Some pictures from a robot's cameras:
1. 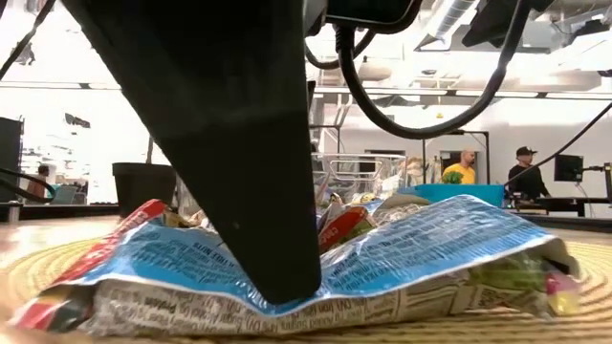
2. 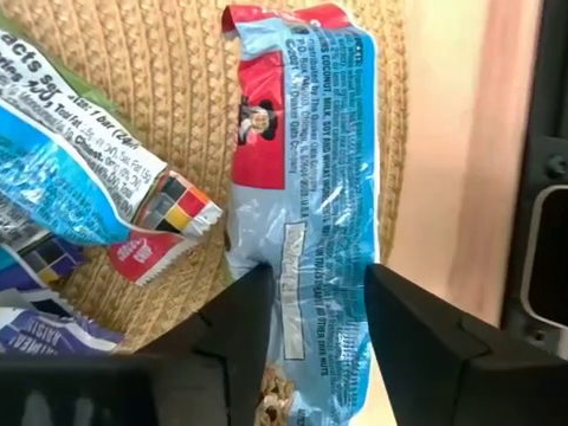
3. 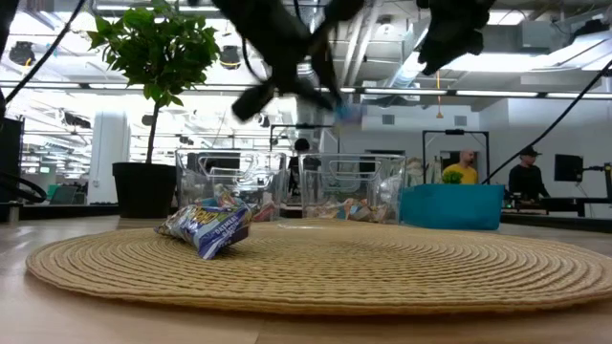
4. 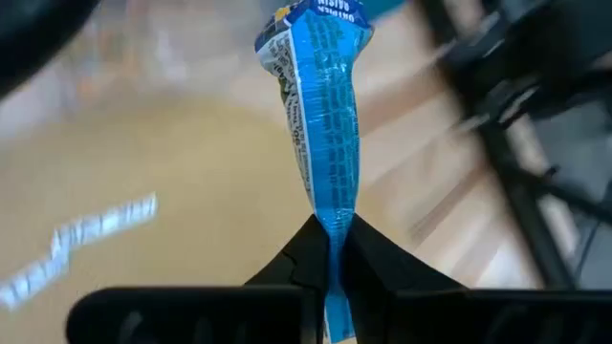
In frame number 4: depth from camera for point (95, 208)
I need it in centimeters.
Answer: around 18.0 centimetres
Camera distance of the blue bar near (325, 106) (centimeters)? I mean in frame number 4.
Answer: around 8.6 centimetres
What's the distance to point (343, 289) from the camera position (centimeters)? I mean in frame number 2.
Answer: around 9.7 centimetres
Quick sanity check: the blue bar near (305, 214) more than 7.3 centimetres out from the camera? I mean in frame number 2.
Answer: yes
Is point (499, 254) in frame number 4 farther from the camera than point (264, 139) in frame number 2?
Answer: yes
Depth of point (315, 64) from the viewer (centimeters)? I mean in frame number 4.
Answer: around 8.5 centimetres
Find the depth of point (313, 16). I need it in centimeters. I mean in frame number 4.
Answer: around 8.8 centimetres
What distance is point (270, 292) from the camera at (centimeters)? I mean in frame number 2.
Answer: around 9.4 centimetres
